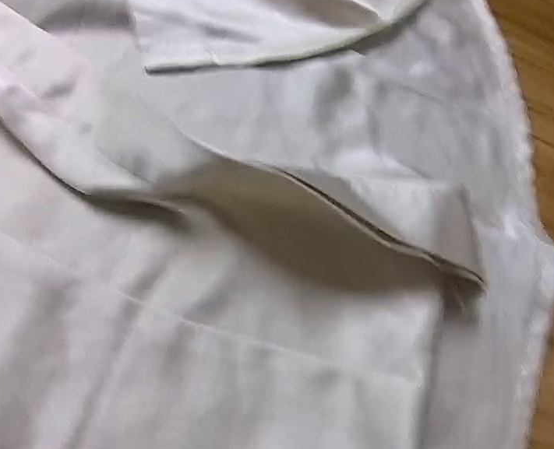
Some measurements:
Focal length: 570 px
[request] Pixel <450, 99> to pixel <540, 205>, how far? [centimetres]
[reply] I'd say 7.5 centimetres.
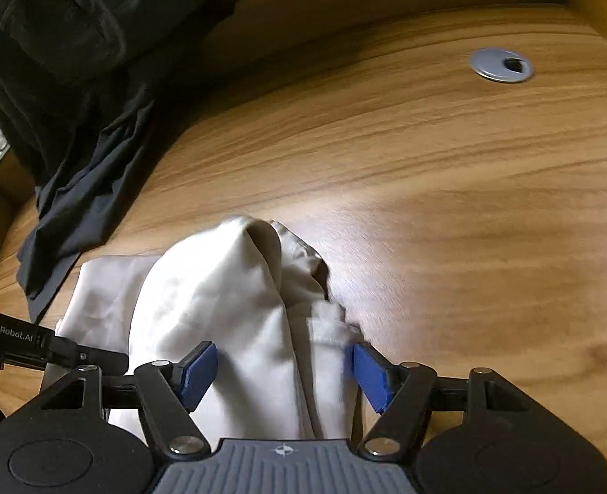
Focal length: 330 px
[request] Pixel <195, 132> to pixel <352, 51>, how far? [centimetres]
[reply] I'd say 20.7 centimetres.
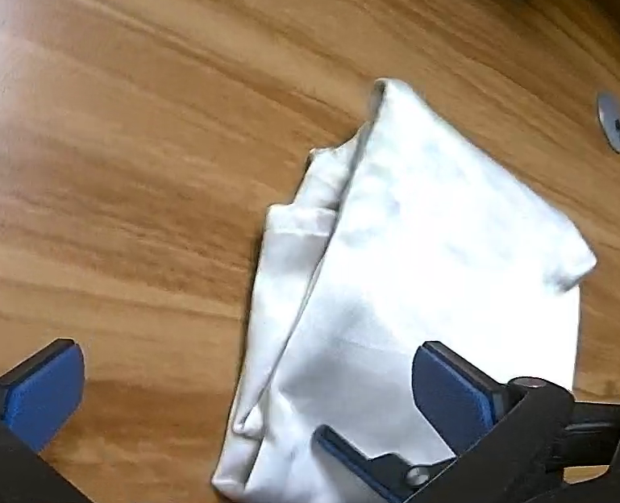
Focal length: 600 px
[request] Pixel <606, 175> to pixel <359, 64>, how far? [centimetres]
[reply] I'd say 30.5 centimetres.
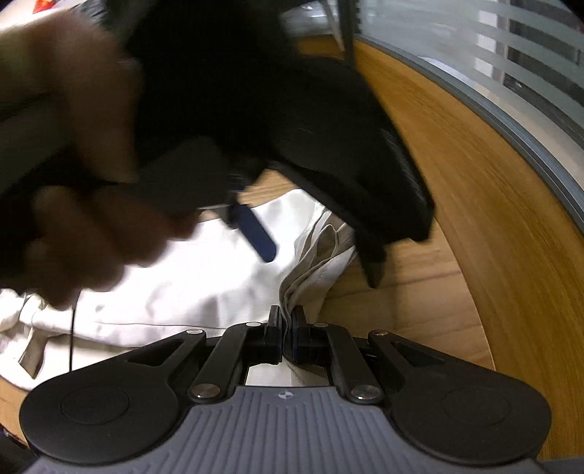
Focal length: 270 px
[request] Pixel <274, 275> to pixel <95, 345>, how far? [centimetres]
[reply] I'd say 20.4 centimetres.
